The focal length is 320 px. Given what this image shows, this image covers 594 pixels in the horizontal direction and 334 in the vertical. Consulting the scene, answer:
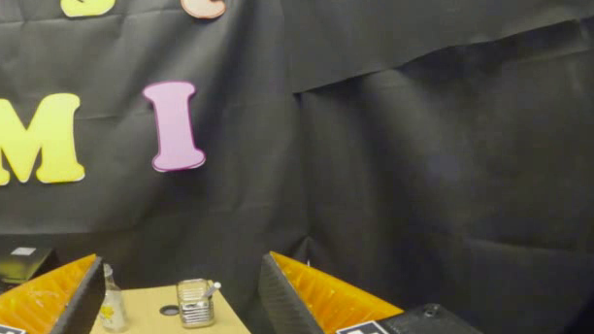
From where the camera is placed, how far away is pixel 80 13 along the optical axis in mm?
714

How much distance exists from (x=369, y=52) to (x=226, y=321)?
826mm

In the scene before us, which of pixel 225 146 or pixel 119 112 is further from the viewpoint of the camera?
pixel 225 146

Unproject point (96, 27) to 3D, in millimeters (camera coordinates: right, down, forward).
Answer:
(-608, -518, 754)

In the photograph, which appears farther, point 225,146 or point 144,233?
point 225,146

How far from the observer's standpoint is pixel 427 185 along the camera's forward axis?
27.89 inches

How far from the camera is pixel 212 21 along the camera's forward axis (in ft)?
3.21

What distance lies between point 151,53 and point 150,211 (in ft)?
1.91

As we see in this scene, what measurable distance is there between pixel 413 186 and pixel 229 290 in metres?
0.75

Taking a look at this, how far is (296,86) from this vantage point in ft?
3.61

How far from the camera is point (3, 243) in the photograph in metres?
0.59

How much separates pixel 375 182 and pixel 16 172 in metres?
1.05

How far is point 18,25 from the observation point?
0.59m

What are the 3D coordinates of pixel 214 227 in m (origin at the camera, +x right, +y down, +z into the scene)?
(-0.267, 0.237, 1.019)

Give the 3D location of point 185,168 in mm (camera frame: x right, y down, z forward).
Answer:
(-347, 7, 937)

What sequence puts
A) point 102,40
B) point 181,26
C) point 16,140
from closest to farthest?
1. point 16,140
2. point 102,40
3. point 181,26

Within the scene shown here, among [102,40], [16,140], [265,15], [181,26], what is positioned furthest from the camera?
[265,15]

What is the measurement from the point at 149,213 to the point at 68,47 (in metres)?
0.67

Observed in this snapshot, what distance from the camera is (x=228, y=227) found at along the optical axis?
1.05 m

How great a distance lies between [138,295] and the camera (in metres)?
0.71

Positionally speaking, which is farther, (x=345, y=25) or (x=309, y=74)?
(x=309, y=74)

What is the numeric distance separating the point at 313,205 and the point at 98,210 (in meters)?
0.73

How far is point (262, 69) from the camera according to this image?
42.14 inches
